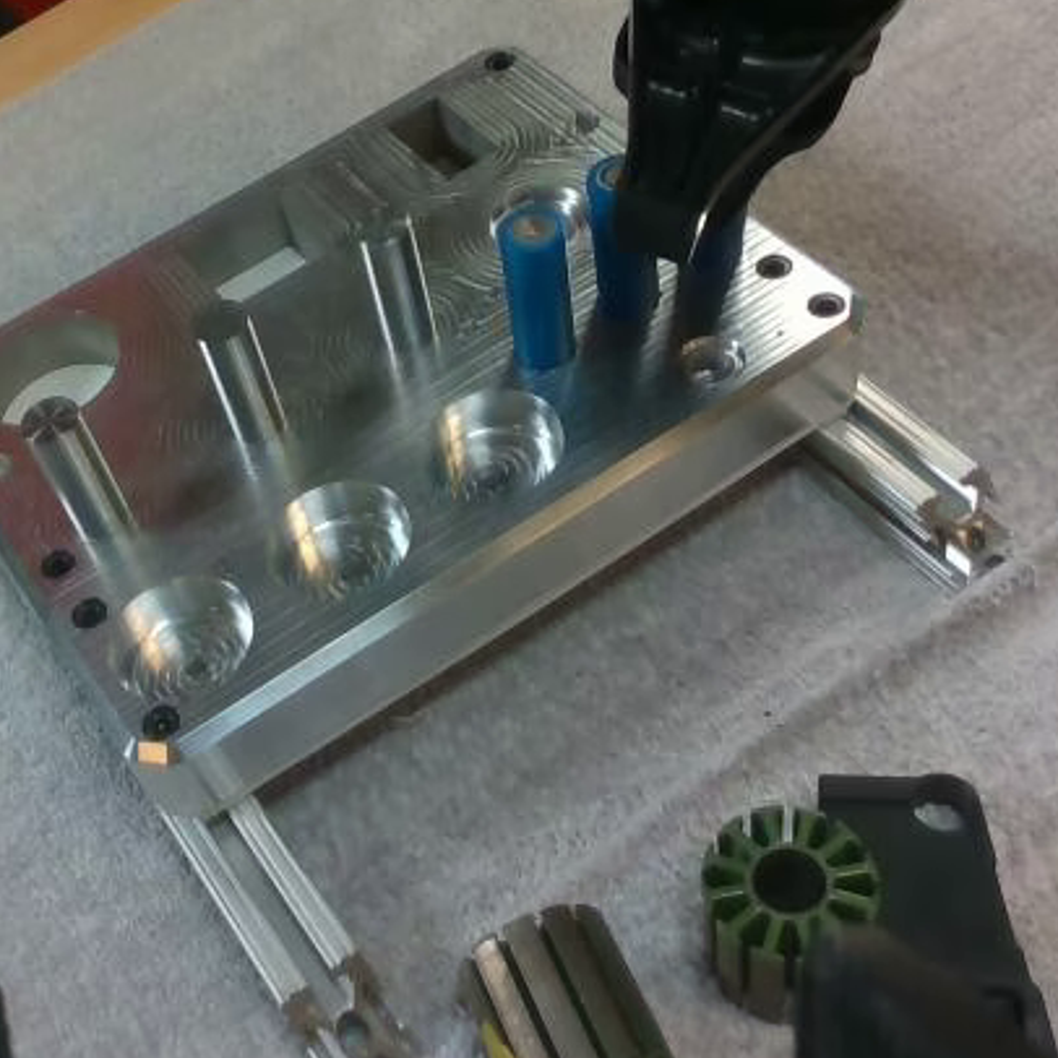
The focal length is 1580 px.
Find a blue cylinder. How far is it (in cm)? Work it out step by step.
Pixel: (532, 230)
Edge pixels: (528, 207), (552, 369)
Size in the image = sqrt((552 - 528)^2 + (369 - 207)^2) = 164 px
Physical size: about 4.7 cm
Distance from the camera = focal length * physical size / size in the image = 1580 * 4.7 / 164 = 45.3 cm
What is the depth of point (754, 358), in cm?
43.2
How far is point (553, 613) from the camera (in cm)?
46.1
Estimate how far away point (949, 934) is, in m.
0.372
